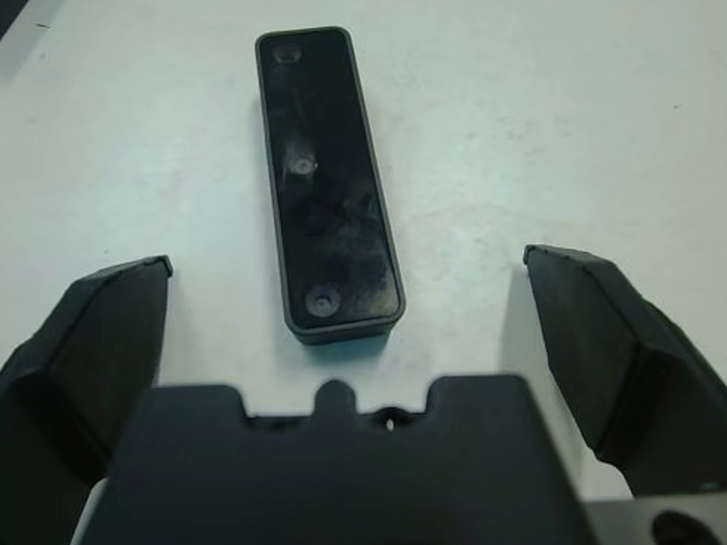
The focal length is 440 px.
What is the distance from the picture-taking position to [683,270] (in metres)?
0.124

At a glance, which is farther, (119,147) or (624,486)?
(119,147)

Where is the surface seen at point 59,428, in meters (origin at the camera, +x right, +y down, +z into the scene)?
(-0.052, 0.027, 0.073)

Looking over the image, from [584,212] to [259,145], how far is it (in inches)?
3.83

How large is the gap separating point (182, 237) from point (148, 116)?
0.044m

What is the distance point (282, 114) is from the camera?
0.382ft

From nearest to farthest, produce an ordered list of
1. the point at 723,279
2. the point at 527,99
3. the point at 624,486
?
the point at 624,486
the point at 723,279
the point at 527,99

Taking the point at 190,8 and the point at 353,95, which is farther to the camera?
the point at 190,8

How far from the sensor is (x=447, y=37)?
15.2 centimetres

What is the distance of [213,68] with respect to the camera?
14.3cm

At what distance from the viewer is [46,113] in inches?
5.24

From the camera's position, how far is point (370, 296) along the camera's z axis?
0.100 m

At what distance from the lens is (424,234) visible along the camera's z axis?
125 mm

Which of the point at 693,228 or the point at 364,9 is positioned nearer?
the point at 693,228

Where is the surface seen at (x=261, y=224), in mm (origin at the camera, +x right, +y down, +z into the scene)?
(-29, -14, 123)

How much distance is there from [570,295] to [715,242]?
0.213 feet

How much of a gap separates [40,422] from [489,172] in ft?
0.406

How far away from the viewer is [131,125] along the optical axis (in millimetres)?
133

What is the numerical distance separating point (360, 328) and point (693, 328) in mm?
90

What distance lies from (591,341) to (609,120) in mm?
87

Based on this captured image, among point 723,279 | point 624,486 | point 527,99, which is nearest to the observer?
point 624,486

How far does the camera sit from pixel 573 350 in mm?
96

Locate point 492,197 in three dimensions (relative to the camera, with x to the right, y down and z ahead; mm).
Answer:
(38, -22, 130)
